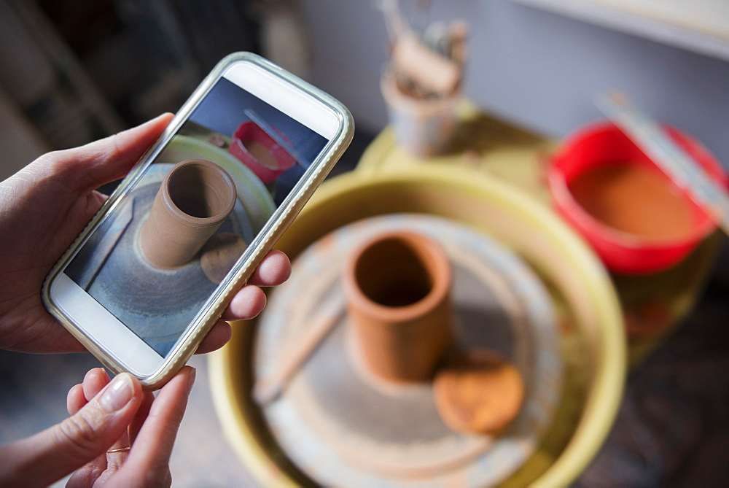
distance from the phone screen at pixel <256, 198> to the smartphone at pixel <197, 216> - 1 inch
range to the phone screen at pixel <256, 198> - 9 inches
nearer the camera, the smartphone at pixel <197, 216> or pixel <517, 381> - the smartphone at pixel <197, 216>
